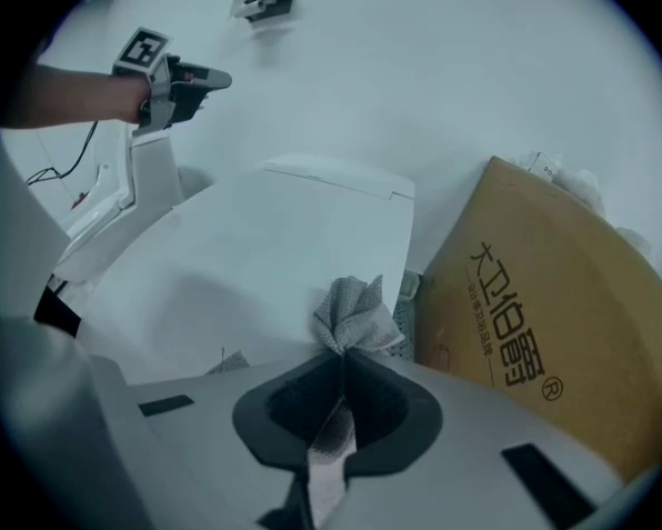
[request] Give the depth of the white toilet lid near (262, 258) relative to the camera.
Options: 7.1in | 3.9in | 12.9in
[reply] 7.1in
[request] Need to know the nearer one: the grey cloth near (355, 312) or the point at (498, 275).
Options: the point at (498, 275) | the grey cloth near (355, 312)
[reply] the grey cloth near (355, 312)
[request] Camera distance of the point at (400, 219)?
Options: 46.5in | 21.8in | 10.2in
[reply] 10.2in
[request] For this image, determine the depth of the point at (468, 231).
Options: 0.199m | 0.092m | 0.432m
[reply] 0.432m
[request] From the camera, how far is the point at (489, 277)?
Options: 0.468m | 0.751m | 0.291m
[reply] 0.291m
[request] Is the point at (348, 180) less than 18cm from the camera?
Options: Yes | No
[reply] No
